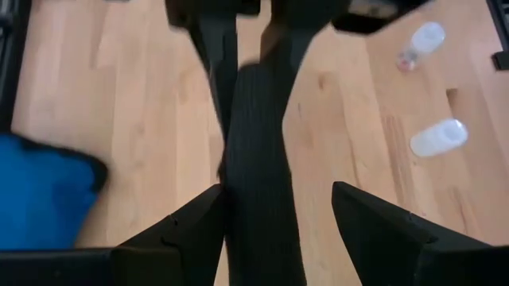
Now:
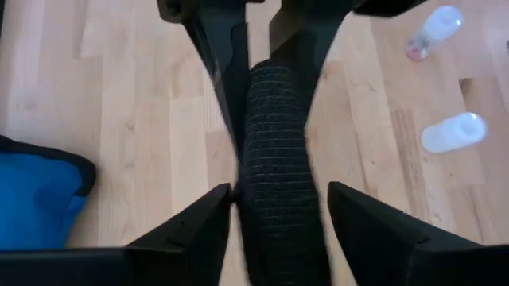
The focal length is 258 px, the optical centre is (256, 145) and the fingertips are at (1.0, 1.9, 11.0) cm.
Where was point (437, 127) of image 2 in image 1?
[424, 133]
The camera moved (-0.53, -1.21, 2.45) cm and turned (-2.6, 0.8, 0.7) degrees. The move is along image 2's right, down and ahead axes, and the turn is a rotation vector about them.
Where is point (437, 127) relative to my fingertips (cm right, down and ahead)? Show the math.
In image 1: (424, 133)
Lens distortion: small
Without the rotation = (424, 133) rotated by (2.6, -0.8, -0.7) degrees = (419, 119)
Disparity in x = 419 - 437 = -18 px
Pixels from centre = 419 - 256 = 163 px
Depth = (focal length * move right - pixels from centre * move ahead) / disparity = (258 * (-0.53) - 163 * 2.45) / (-18) = (-136.74 - 399.35) / (-18) = -536.09 / (-18) = 29.8 cm
Right of the camera ~ 21.1 cm
Down from the camera ~ -2.1 cm
Offset = (right, down, depth) - fingertips = (21.1, -2.1, 29.8) - (1.0, 1.9, 11.0) = (20.1, -4.0, 18.8) cm
Between the fingers? no
